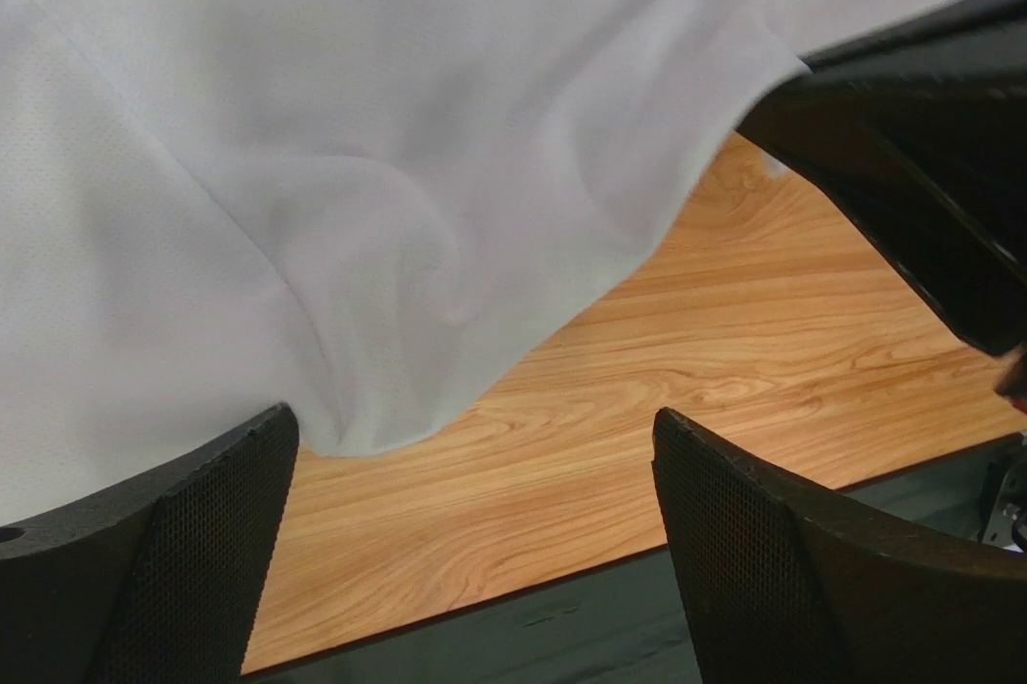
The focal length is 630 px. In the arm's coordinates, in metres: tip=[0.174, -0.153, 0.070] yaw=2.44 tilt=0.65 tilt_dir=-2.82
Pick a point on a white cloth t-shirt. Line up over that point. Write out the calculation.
White cloth t-shirt: at (285, 207)
Where the gripper would land: (408, 347)
Gap right in the picture ≈ -0.032 m
Gap up in the picture ≈ 0.045 m
Picture right, in the arm's axes = (cos(yaw), sin(yaw)) = (cos(2.44), sin(2.44)) = (-0.764, 0.645)
Picture up, in the arm's axes = (-sin(yaw), cos(yaw)) = (-0.645, -0.764)
Move = gap right × picture right + gap up × picture up = -0.032 × (-0.764, 0.645) + 0.045 × (-0.645, -0.764) = (-0.005, -0.055) m
New position = tip + move = (0.174, -0.153) + (-0.005, -0.055) = (0.169, -0.208) m
Distance to move = √((-0.005)² + (-0.055)²) = 0.055 m
Lined up to begin with (within 0.02 m)? 0.055 ≥ 0.02, so no
